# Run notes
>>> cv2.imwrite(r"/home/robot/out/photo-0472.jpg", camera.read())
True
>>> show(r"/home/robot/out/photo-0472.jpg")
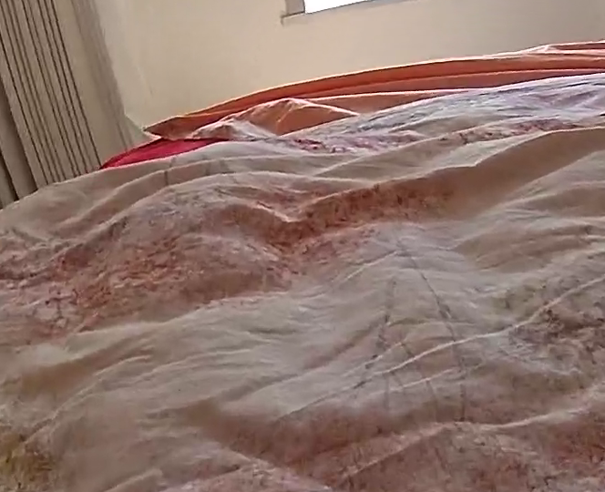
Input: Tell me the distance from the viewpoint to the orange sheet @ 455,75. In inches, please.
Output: Along the camera's viewing axis, the orange sheet @ 455,75 is 45.0 inches out.
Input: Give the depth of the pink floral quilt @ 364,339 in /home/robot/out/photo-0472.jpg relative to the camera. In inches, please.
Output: From where the picture was taken, the pink floral quilt @ 364,339 in /home/robot/out/photo-0472.jpg is about 11.4 inches away.
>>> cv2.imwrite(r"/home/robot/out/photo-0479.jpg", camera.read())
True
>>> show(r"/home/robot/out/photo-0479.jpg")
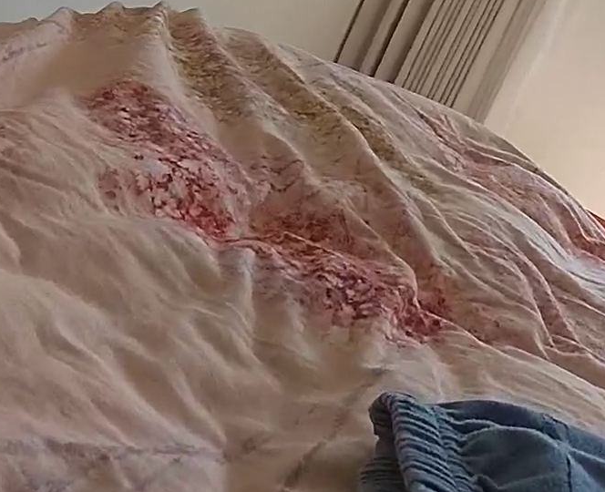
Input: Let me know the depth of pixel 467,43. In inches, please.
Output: Pixel 467,43 appears at a camera distance of 99.2 inches.
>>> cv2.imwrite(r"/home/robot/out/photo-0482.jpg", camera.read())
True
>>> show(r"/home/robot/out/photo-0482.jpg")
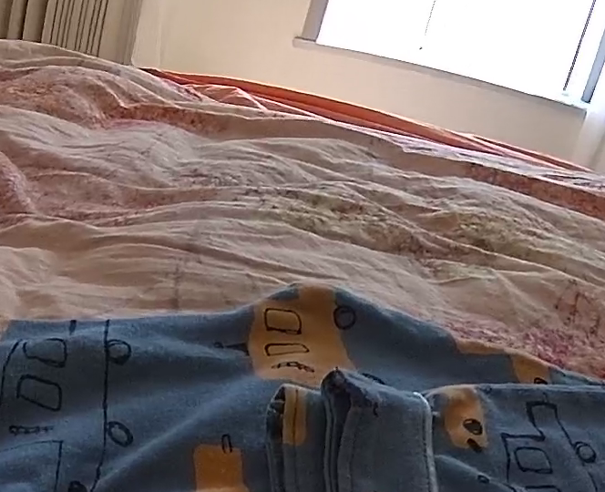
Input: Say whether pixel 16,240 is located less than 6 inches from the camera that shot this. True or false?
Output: False.
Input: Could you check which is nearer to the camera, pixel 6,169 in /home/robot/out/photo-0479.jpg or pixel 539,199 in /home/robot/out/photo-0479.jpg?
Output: Of the two, pixel 6,169 in /home/robot/out/photo-0479.jpg and pixel 539,199 in /home/robot/out/photo-0479.jpg, the one nearest the camera is pixel 6,169 in /home/robot/out/photo-0479.jpg.
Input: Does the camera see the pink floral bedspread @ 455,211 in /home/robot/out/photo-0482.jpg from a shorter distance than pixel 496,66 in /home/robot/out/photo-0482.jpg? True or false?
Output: True.
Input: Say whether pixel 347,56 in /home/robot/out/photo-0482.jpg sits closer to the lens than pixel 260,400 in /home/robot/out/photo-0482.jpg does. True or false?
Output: False.
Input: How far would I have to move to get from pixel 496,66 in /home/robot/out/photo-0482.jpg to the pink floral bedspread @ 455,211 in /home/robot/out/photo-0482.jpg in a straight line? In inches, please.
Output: Measured point to point, pixel 496,66 in /home/robot/out/photo-0482.jpg and the pink floral bedspread @ 455,211 in /home/robot/out/photo-0482.jpg are 120.7 inches apart.
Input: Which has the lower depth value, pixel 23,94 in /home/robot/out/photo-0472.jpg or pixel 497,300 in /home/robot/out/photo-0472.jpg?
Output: Of pixel 23,94 in /home/robot/out/photo-0472.jpg and pixel 497,300 in /home/robot/out/photo-0472.jpg, the camera is closer to pixel 497,300 in /home/robot/out/photo-0472.jpg.
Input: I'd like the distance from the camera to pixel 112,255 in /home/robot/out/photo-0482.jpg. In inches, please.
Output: The camera sees pixel 112,255 in /home/robot/out/photo-0482.jpg at a depth of 13.1 inches.
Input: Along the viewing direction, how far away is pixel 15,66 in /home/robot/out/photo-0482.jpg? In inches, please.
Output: Pixel 15,66 in /home/robot/out/photo-0482.jpg is at a depth of 25.6 inches.
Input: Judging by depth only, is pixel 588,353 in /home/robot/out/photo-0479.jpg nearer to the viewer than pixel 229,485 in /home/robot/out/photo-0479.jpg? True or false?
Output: False.
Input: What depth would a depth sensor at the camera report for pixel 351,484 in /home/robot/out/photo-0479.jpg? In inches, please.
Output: The distance from the camera to pixel 351,484 in /home/robot/out/photo-0479.jpg is 7.2 inches.
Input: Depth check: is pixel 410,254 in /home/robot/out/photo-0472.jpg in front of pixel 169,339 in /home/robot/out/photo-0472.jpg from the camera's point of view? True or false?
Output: False.
